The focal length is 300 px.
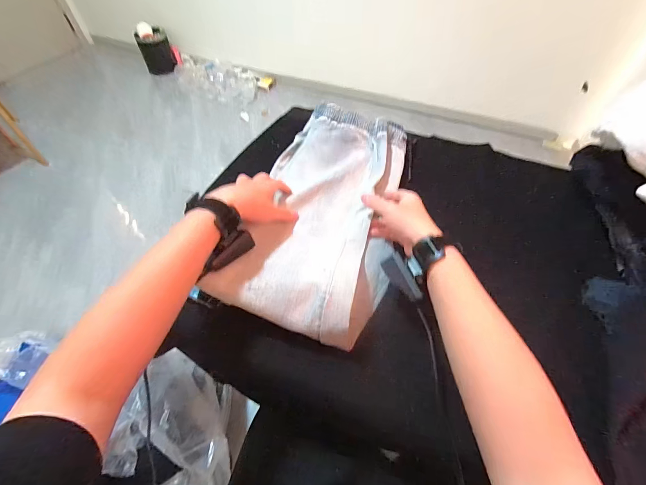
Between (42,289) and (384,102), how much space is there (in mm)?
2254

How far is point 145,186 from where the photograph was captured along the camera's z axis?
5.582 feet

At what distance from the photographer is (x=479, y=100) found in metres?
2.004

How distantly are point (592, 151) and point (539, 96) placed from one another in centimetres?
164.2

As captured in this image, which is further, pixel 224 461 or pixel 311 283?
pixel 224 461

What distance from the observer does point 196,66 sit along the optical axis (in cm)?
240.1

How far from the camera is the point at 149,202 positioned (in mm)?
1642

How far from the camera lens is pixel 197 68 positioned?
238.4 centimetres

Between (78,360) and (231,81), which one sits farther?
(231,81)

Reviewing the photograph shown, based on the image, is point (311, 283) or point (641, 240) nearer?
point (311, 283)

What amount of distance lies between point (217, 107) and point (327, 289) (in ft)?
7.135

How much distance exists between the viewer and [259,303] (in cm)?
39.2

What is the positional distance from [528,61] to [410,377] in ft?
7.272

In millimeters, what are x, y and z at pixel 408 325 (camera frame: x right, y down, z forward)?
(123, 120, 436)

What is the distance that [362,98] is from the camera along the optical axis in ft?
7.303

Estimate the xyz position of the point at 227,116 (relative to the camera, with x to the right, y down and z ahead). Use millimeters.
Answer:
(-667, -875, 2107)

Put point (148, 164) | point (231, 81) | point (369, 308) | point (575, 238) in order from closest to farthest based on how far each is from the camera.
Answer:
point (369, 308) < point (575, 238) < point (148, 164) < point (231, 81)

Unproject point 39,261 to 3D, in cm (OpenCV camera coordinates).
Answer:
(-129.8, 8.9, 138.6)

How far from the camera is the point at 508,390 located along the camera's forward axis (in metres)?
0.289

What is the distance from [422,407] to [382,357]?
3.10 inches

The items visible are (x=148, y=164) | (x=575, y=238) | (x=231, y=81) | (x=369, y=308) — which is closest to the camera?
(x=369, y=308)

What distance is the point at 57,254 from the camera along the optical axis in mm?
1441

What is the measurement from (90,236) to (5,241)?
335 millimetres
